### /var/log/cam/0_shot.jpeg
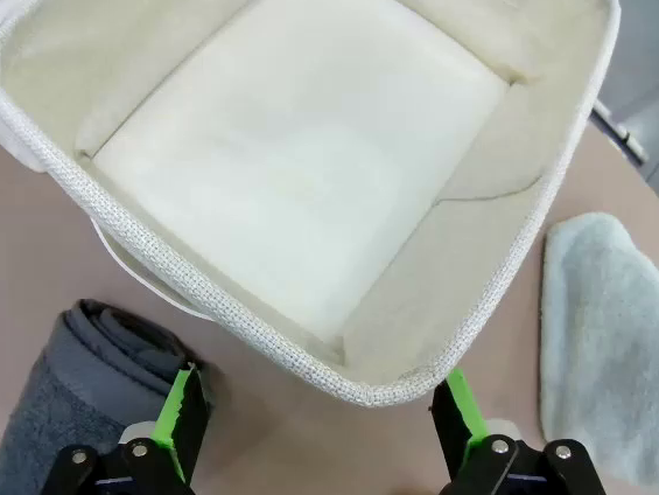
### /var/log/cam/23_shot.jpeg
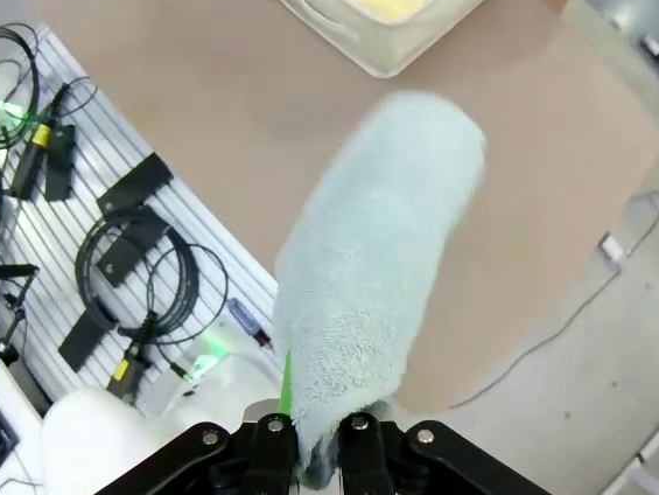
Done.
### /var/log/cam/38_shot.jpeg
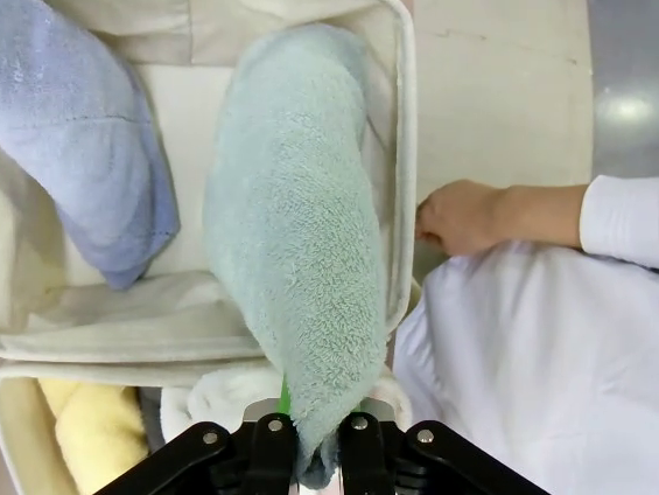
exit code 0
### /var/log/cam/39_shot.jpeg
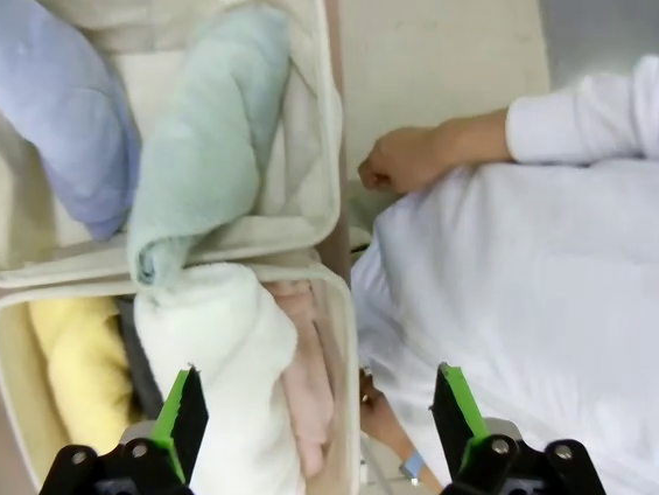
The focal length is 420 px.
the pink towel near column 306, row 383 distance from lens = 30.3 cm
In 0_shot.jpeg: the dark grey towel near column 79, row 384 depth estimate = 15.7 cm
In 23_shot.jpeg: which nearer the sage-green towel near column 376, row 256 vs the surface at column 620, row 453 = the sage-green towel near column 376, row 256
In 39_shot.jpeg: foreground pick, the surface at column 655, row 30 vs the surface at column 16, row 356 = the surface at column 16, row 356
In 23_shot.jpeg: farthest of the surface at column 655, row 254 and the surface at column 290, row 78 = the surface at column 655, row 254
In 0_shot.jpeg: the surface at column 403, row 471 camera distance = 24.4 cm
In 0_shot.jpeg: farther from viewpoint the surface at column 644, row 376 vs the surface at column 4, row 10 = the surface at column 4, row 10
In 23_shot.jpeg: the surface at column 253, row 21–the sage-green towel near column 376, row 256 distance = 55.1 cm
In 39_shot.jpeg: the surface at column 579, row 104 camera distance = 30.3 cm
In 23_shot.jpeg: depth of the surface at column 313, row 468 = 10.3 cm
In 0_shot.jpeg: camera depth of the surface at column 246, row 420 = 23.5 cm
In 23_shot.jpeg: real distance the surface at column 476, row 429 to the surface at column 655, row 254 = 106.0 cm
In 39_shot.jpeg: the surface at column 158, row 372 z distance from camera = 25.3 cm
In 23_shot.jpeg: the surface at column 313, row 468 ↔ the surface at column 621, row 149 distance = 64.7 cm
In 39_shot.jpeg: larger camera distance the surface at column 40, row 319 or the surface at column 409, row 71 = the surface at column 409, row 71
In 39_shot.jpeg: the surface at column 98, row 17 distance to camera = 28.1 cm
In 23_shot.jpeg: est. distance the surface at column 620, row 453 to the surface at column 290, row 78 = 191.1 cm
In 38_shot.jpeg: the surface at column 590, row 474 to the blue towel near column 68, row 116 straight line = 38.9 cm
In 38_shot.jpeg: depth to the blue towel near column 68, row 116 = 19.5 cm
